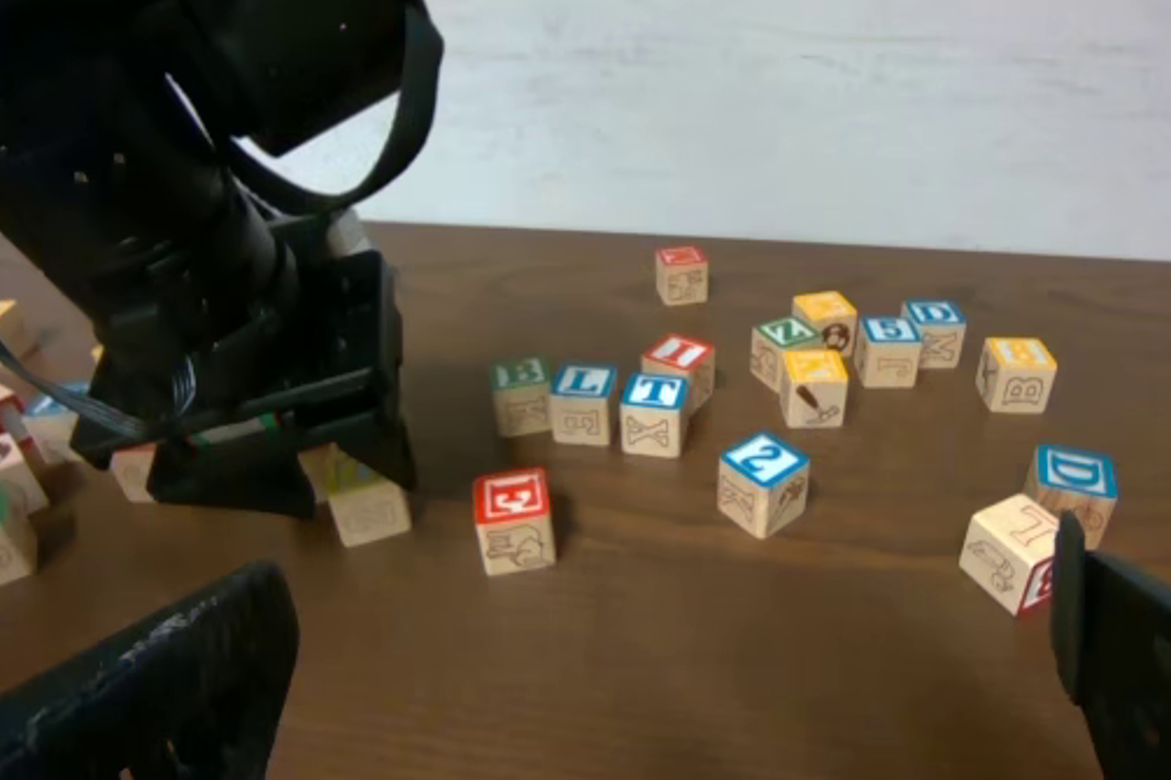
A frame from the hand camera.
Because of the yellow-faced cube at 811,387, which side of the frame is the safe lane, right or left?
Left
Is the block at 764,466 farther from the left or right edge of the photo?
Left
